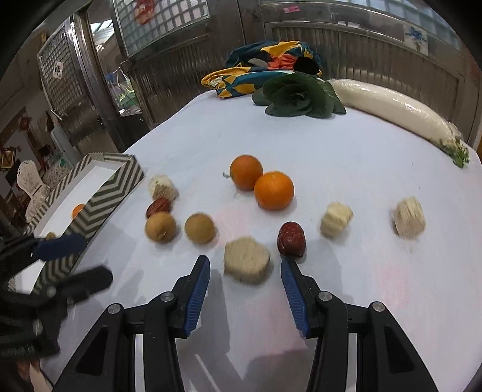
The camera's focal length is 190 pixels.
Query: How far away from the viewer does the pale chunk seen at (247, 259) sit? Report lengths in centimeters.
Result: 11.5 cm
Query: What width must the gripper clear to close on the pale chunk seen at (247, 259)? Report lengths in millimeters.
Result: 30 mm
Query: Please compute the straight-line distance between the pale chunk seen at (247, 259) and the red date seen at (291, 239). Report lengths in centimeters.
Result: 3.3 cm
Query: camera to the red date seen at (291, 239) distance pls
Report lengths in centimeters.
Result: 12.2 cm
